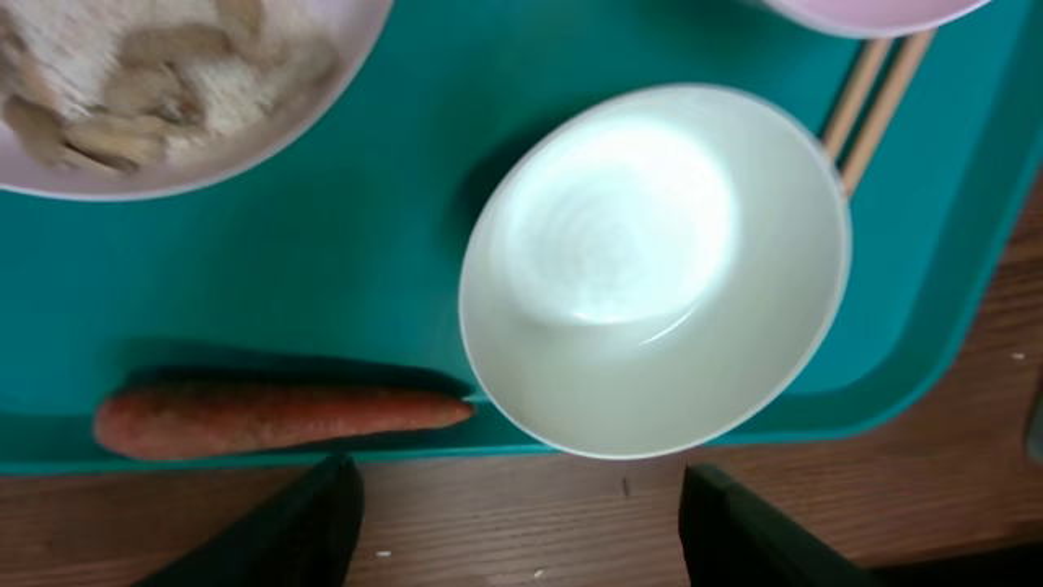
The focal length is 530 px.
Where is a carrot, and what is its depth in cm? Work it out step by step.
Pixel: (189, 418)
Edge pixels: (284, 385), (284, 445)
Size in the image = 445 - 385 = 60 px
True size ≈ 2.2 cm
Depth = focal length × true size / size in the image = 530 × 2.2 / 60 = 19.4 cm
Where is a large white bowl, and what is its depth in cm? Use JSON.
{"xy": [654, 282], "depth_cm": 20.4}
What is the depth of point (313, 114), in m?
0.150
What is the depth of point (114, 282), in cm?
18.1
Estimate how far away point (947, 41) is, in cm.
18.6
